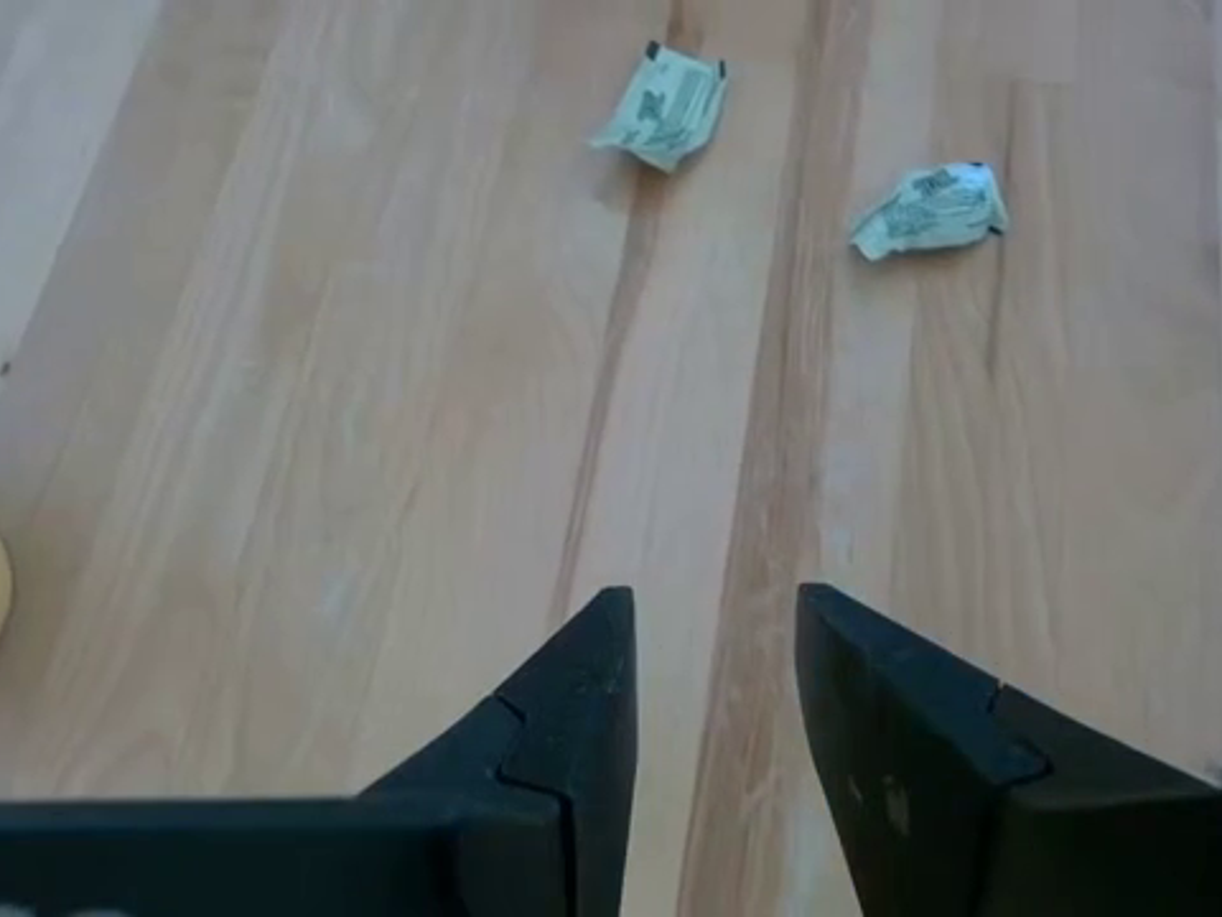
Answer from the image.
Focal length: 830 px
### The pale green-and-white packet at (663, 126) width? (Unit: metres) Round it. Reply in plain English.
0.03 metres

### How far does the pale green-and-white packet at (663, 126) lie from the point of view of this shot? (Unit: metres) Round it. Reply in plain English.
Approximately 0.28 metres.

